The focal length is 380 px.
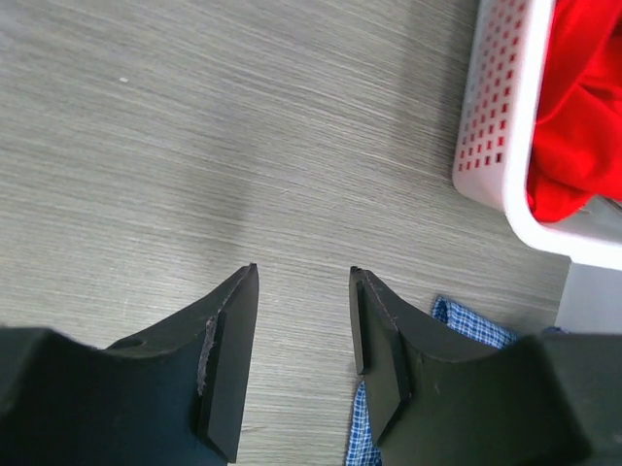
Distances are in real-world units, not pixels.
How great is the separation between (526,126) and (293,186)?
152 mm

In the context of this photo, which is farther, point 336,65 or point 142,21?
point 336,65

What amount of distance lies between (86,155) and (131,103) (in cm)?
4.3

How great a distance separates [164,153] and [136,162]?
0.018m

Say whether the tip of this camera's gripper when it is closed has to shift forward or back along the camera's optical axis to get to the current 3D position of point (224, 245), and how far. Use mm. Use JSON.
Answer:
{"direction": "forward", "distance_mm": 118}

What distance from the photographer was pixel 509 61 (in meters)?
0.240

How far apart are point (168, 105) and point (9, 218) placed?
118 millimetres

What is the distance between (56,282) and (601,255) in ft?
1.123

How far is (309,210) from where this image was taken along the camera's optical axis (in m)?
0.284

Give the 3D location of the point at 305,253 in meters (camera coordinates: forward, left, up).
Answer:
(0.286, 0.005, -0.016)

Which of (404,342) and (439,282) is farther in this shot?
(439,282)

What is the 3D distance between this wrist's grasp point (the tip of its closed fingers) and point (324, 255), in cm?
14.2

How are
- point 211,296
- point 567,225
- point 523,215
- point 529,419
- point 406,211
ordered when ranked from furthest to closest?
point 406,211 → point 567,225 → point 523,215 → point 211,296 → point 529,419

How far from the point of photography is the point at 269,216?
0.276 m

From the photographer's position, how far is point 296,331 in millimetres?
289

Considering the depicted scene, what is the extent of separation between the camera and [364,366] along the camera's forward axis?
12.7 centimetres

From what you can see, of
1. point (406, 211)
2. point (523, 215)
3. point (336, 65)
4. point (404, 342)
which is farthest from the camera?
point (406, 211)

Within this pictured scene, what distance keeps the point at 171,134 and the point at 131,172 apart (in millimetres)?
36

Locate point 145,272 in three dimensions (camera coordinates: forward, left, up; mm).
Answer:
(253, 112, -27)

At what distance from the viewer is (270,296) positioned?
0.281m

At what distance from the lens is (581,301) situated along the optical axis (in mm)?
377

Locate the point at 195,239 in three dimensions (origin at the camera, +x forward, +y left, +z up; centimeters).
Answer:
(26.1, 8.0, -0.5)

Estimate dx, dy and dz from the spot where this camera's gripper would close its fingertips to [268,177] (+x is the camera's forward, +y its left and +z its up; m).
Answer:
(0.124, 0.029, 0.058)

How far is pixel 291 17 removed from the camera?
0.268 meters

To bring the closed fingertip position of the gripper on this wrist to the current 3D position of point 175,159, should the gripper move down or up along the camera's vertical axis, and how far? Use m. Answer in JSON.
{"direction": "up", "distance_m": 0.067}

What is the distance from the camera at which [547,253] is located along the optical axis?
359 millimetres
